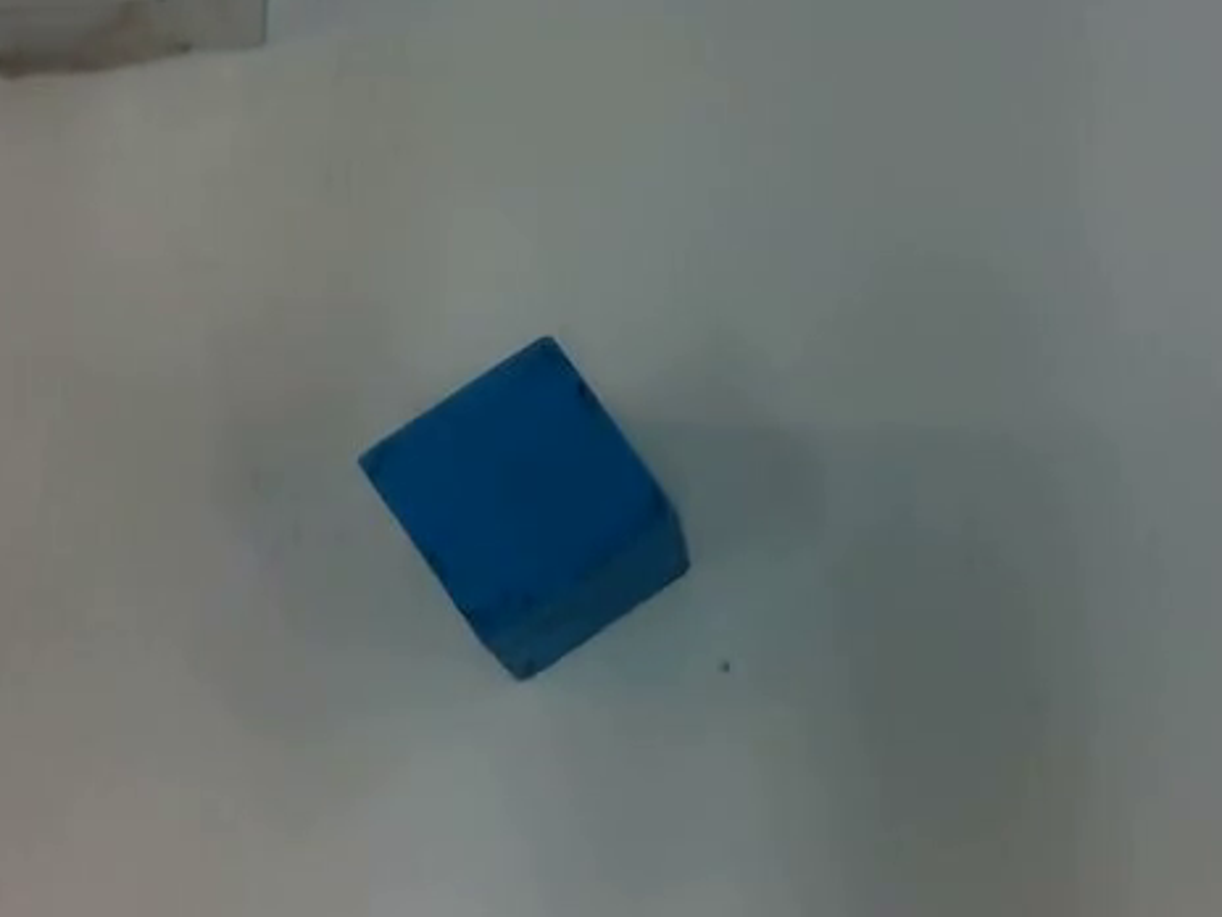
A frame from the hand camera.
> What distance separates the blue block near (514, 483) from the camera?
About 333mm.
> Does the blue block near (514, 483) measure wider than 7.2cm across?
no
